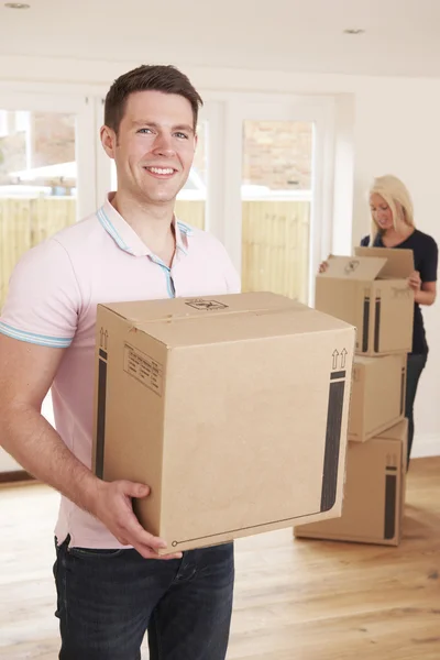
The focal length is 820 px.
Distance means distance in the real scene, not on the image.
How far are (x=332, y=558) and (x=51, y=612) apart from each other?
3.64 feet

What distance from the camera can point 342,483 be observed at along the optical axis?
1212 millimetres

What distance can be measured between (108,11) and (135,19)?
160mm

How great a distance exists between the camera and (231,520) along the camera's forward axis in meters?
1.13

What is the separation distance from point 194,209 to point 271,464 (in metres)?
3.14

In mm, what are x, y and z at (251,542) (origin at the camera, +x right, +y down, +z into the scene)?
(128, 871, 3355)

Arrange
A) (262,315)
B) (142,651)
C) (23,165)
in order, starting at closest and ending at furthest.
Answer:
(262,315)
(142,651)
(23,165)

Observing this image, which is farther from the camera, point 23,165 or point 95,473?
point 23,165

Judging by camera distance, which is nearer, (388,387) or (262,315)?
(262,315)

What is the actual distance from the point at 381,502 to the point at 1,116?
243 cm

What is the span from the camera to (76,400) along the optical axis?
1.30m

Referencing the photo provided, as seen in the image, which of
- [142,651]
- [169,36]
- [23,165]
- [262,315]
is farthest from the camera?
[23,165]

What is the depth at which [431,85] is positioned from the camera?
424 centimetres

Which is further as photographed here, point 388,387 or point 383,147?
point 383,147

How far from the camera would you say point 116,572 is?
128 cm

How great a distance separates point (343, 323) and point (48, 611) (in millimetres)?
2021

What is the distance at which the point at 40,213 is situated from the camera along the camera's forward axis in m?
3.93

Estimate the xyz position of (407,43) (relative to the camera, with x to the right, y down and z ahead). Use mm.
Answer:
(744, -1137, 3254)

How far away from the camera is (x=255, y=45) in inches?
131

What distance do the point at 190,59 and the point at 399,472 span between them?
2018 mm

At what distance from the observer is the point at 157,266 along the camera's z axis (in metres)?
1.34

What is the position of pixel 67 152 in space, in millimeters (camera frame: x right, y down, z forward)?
(-732, -854, 3941)

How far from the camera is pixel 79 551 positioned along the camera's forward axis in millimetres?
1295
